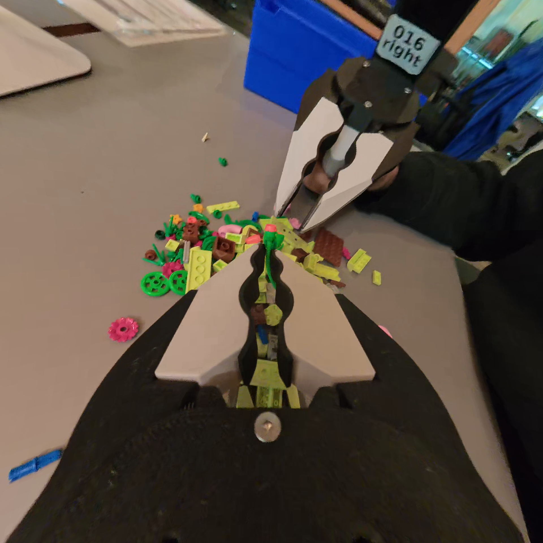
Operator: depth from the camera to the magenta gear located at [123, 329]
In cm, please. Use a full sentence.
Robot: The range from the camera to the magenta gear located at [123, 329] is 14.0 centimetres.
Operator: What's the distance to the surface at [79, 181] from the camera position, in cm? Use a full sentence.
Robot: From the viewpoint of this photo, the surface at [79, 181] is 18.1 centimetres away.
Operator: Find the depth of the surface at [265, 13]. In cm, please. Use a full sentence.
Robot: The surface at [265, 13] is at a depth of 29.3 centimetres.
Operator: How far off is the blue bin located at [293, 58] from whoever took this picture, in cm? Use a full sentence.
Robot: The range from the camera to the blue bin located at [293, 58] is 32.9 centimetres.
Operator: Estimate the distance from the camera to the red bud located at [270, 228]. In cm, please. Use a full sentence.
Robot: Along the camera's viewing axis, the red bud located at [270, 228] is 14.0 centimetres out.
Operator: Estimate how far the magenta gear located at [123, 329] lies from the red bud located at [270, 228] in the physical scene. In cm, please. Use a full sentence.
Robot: The straight-line distance between the red bud located at [270, 228] and the magenta gear located at [123, 329] is 11.0 centimetres.
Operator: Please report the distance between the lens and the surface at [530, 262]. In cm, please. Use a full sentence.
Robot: Measured from the camera, the surface at [530, 262] is 25.2 centimetres away.
